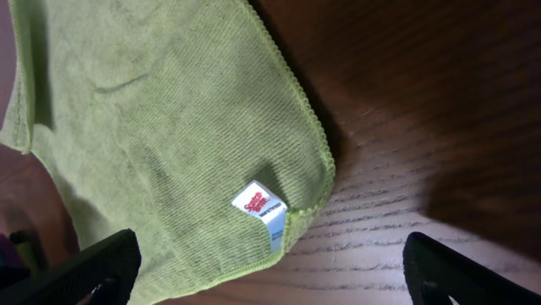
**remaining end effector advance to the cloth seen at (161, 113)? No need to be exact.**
10cm

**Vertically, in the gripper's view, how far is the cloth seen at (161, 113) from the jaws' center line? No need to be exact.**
2cm up

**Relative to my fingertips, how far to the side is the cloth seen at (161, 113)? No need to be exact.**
7cm left

